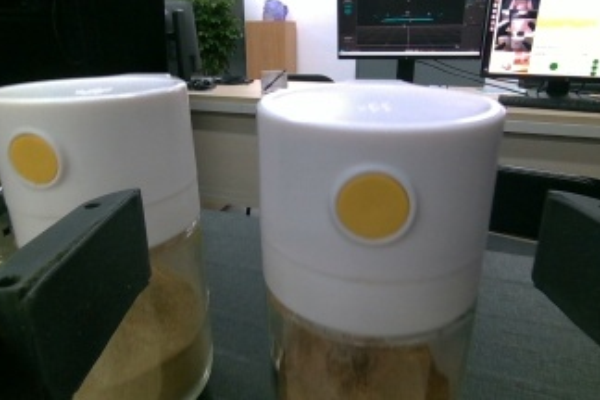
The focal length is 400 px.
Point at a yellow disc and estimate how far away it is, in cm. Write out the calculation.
Location: (373, 200)
Opposite edges: (348, 181), (398, 230)
Size in pixels = sqrt((398 - 348)^2 + (230 - 181)^2) = 70 px
Actual size: about 1.4 cm
Depth = focal length * actual size / size in pixels = 400 * 1.4 / 70 = 8.0 cm
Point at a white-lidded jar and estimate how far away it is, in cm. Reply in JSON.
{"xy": [378, 149], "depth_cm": 7.4}
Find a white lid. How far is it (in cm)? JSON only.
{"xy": [91, 134], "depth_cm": 10.6}
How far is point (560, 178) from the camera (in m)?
0.69
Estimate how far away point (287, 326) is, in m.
0.10
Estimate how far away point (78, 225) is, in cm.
7.3
